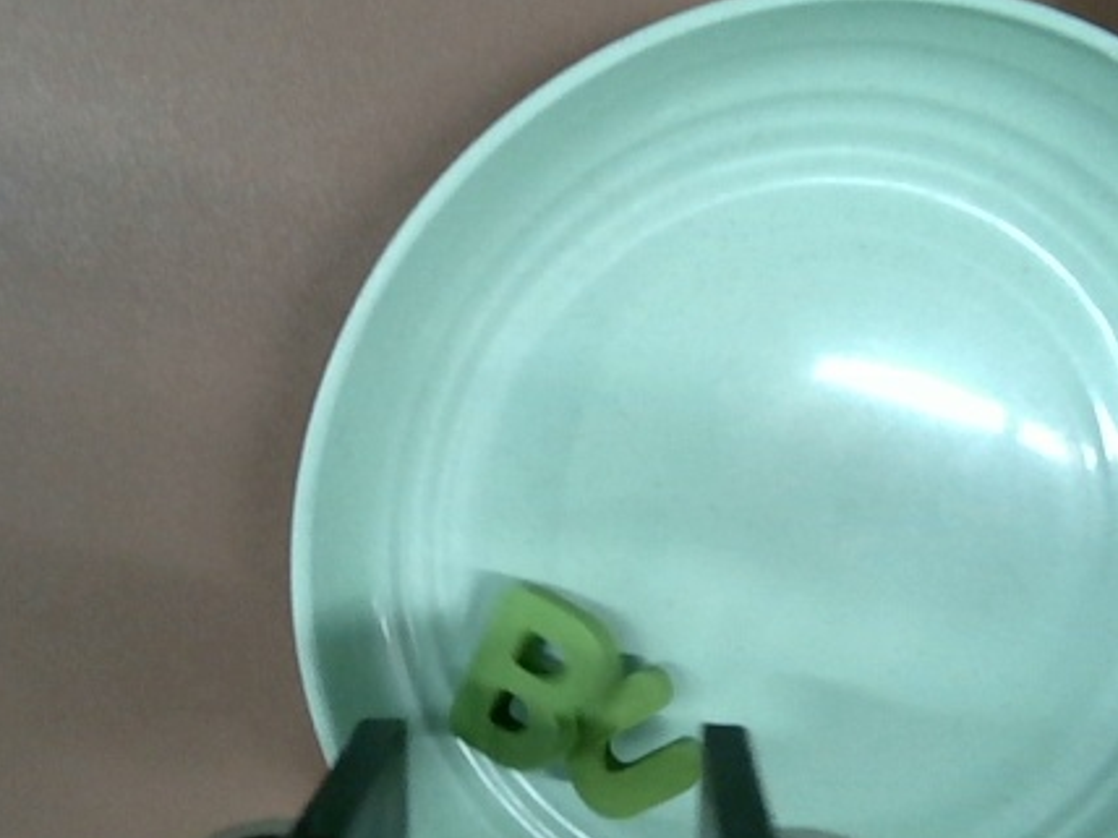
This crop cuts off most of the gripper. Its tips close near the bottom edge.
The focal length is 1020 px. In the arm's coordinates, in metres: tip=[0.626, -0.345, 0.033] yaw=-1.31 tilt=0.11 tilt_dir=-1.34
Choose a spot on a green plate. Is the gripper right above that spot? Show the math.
Green plate: pixel (868, 306)
Spot straight below the gripper: (545, 754)
Error right in the image ≈ 0.064 m
Error up in the image ≈ 0.080 m
Image right, in the arm's axes = (cos(yaw), sin(yaw)) = (cos(-1.31), sin(-1.31)) = (0.258, -0.966)
Image up, in the arm's axes = (-sin(yaw), cos(yaw)) = (0.966, 0.258)
Move = error right · image right + error up · image up = 0.064 · (0.258, -0.966) + 0.080 · (0.966, 0.258) = (0.094, -0.041) m
Target = tip + move = (0.626, -0.345) + (0.094, -0.041) = (0.720, -0.386) m
Length of the move = √(0.094² + (-0.041)²) = 0.103 m
Lined up (within 0.02 m)? 0.103 ≥ 0.02, so no
